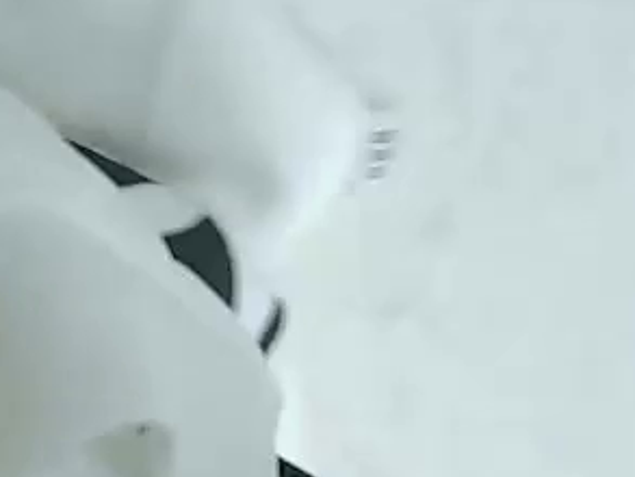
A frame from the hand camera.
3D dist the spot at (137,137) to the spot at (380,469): 7.7 cm
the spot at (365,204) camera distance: 18.1 cm
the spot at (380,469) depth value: 18.5 cm
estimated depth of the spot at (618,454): 19.1 cm
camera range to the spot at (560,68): 18.3 cm
